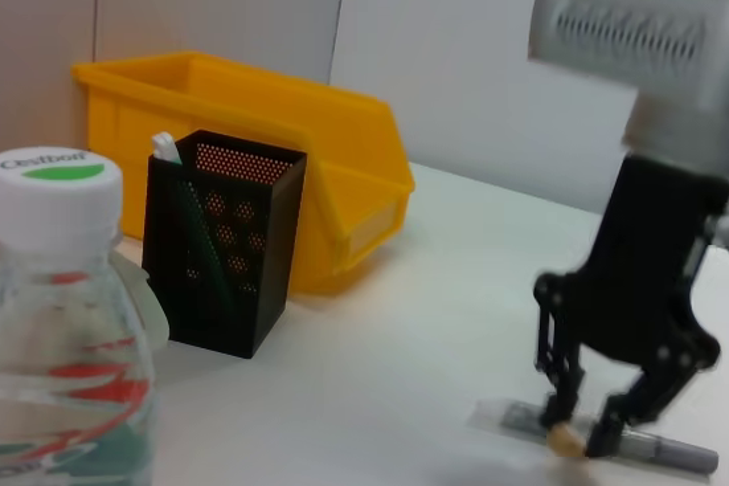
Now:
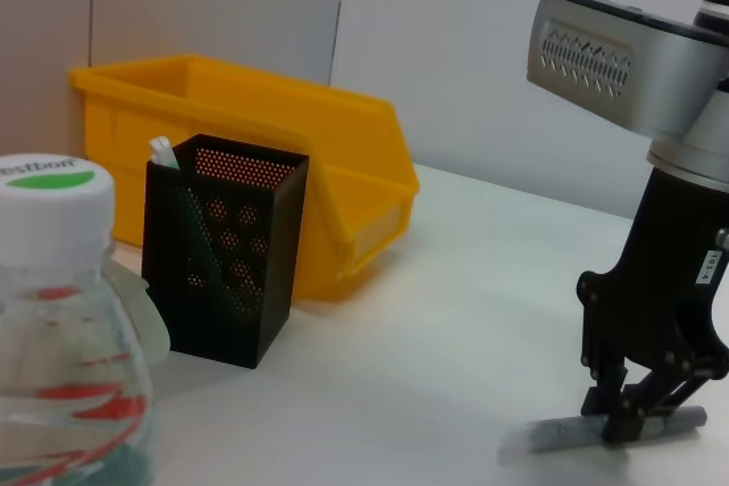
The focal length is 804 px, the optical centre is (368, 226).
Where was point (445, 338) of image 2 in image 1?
[436, 334]
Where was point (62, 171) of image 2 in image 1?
[74, 163]
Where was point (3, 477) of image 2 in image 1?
[12, 451]
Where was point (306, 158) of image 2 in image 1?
[304, 155]
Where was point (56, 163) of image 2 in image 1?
[68, 156]
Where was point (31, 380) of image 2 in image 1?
[40, 360]
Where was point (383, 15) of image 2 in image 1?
[383, 15]
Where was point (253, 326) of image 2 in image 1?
[249, 318]
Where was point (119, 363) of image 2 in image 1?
[123, 347]
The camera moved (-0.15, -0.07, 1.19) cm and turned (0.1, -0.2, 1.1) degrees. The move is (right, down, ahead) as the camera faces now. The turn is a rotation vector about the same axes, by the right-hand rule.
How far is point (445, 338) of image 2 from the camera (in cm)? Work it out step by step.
Match in image 1: (436, 334)
Lens distortion: small
Corrected for the turn = (436, 334) rotated by (-0.1, 0.2, -1.1) degrees = (441, 334)
Shift in x = 441 - 445 = -4 px, too small to triangulate
Depth ≈ 52.7 cm
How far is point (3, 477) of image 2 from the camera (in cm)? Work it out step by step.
Match in image 1: (12, 451)
Lens distortion: small
Corrected for the turn = (12, 451) rotated by (-0.1, 0.2, -1.1) degrees = (20, 459)
Shift in y = 459 - 477 = -18 px
Pixels from centre = 459 - 226 = 233 px
Depth = (focal length · move down - pixels from centre · move ahead) / shift = (804 · (-0.07) - 233 · 1.19) / (-18) = (-56.28 - 277.27) / (-18) = -333.55 / (-18) = 18.5 cm
